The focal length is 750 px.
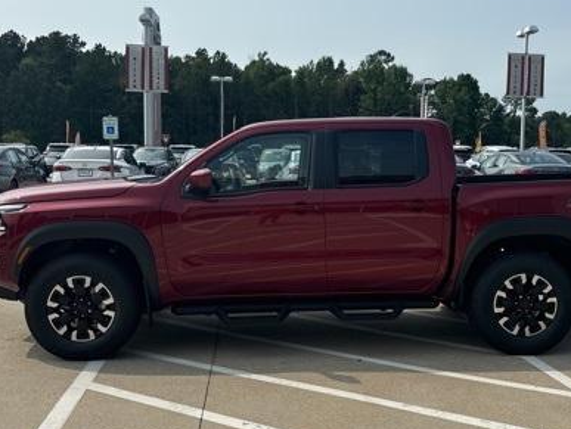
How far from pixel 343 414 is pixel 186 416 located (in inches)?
38.7

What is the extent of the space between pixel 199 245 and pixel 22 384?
1599 millimetres

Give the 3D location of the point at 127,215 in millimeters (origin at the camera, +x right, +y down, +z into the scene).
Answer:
(-1211, 11, 5833)

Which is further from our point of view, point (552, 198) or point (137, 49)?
point (137, 49)

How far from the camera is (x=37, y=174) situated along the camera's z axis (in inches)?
860

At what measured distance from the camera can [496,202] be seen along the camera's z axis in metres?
5.88

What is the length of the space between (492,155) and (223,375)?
60.9 feet

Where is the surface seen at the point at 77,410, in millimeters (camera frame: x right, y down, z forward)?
(-1329, 1257, 4877)

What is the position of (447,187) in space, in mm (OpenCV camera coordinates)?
(1297, -212, 5924)

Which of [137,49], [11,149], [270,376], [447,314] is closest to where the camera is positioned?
[270,376]

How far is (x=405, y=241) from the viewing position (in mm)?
5897

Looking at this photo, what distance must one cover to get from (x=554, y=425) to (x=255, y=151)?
9.82ft

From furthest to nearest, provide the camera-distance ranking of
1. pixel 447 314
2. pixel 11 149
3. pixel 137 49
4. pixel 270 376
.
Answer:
1. pixel 137 49
2. pixel 11 149
3. pixel 447 314
4. pixel 270 376

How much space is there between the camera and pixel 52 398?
5112mm

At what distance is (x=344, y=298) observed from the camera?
605cm

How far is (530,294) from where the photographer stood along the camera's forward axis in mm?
5973

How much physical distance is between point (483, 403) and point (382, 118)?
2569mm

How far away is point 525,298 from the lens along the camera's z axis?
5.98m

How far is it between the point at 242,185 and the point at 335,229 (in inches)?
31.9

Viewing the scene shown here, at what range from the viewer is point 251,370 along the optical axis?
5.68 metres

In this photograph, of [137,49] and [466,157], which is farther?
[466,157]

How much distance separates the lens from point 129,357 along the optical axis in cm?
611

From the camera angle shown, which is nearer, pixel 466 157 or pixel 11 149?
pixel 11 149
